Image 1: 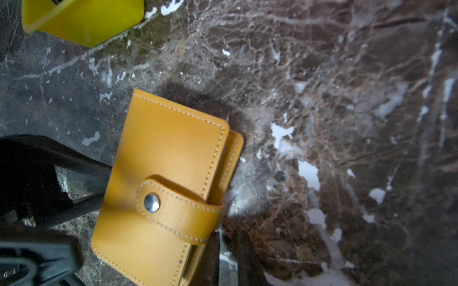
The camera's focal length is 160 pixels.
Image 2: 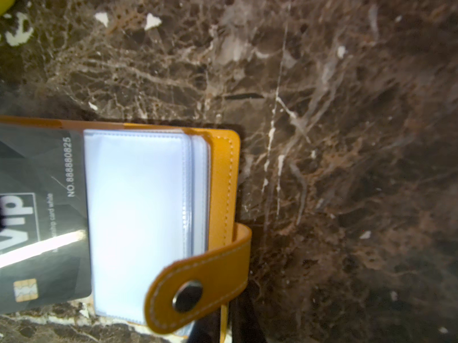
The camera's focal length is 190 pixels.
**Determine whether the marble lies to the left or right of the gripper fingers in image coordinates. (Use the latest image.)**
right

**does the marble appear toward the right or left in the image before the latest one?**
right

